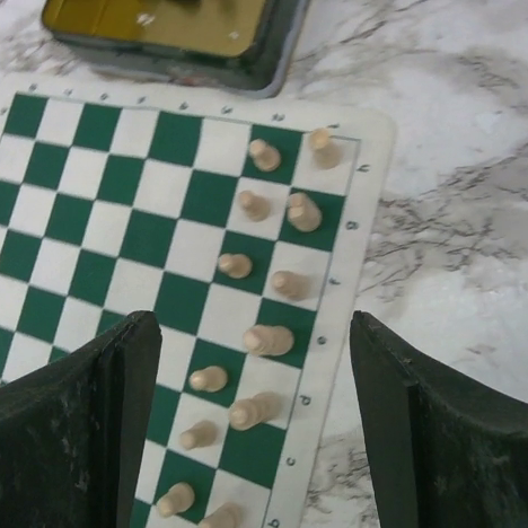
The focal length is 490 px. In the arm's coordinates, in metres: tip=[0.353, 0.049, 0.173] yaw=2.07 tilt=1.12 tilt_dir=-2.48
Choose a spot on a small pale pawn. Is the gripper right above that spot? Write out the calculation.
Small pale pawn: pixel (269, 339)
Going straight down, the gripper lands at: (344, 346)
Offset right in the picture: about -0.037 m
Offset up in the picture: about 0.003 m
Picture right, in the arm's axes = (cos(yaw), sin(yaw)) = (cos(2.07), sin(2.07)) = (-0.479, 0.878)
Picture up, in the arm's axes = (-sin(yaw), cos(yaw)) = (-0.878, -0.479)
Move = offset right * picture right + offset up * picture up = -0.037 * (-0.479, 0.878) + 0.003 * (-0.878, -0.479) = (0.015, -0.034) m
Target = tip + move = (0.353, 0.049) + (0.015, -0.034) = (0.368, 0.015) m
Length of the move = sqrt(0.015^2 + (-0.034)^2) = 0.037 m
Lined up (within 0.02 m)? 0.037 >= 0.02, so no
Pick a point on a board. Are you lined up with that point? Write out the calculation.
Board: pixel (99, 222)
Going straight down, the gripper lands at: (344, 346)
Offset right in the picture: about -0.176 m
Offset up in the picture: about 0.093 m
Picture right, in the arm's axes = (cos(yaw), sin(yaw)) = (cos(2.07), sin(2.07)) = (-0.479, 0.878)
Picture up, in the arm's axes = (-sin(yaw), cos(yaw)) = (-0.878, -0.479)
Move = offset right * picture right + offset up * picture up = -0.176 * (-0.479, 0.878) + 0.093 * (-0.878, -0.479) = (0.003, -0.199) m
Target = tip + move = (0.353, 0.049) + (0.003, -0.199) = (0.356, -0.150) m
Length of the move = sqrt(0.003^2 + (-0.199)^2) = 0.199 m
Lined up (within 0.02 m)? 0.199 >= 0.02, so no
